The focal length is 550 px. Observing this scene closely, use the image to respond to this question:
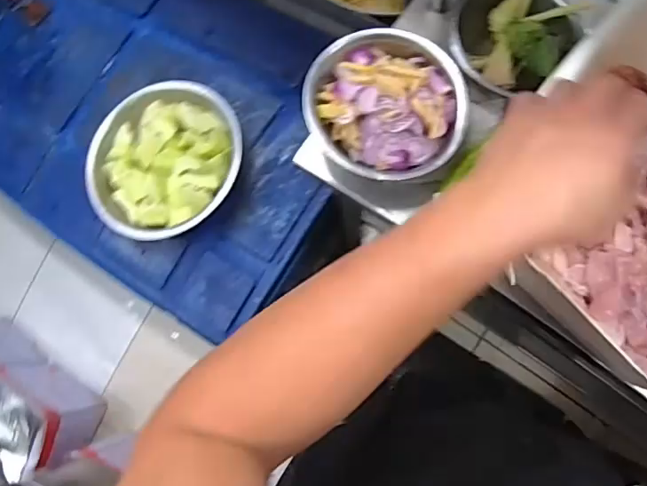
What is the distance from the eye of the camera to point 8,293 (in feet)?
5.477

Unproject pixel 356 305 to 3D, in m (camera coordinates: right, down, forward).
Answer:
(0.017, 0.032, 0.280)

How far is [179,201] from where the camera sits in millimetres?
895

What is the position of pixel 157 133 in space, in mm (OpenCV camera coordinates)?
(-290, -199, 921)

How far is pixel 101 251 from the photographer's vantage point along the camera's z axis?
1.002 meters

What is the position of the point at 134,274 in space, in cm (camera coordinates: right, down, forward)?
(-34.4, 4.9, 95.3)

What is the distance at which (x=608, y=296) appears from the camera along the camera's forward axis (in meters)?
0.501

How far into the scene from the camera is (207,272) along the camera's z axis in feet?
3.067

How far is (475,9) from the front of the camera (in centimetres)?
60.5

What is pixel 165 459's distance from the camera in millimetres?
264

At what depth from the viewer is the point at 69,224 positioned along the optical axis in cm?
103.1

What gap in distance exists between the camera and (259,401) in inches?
11.29
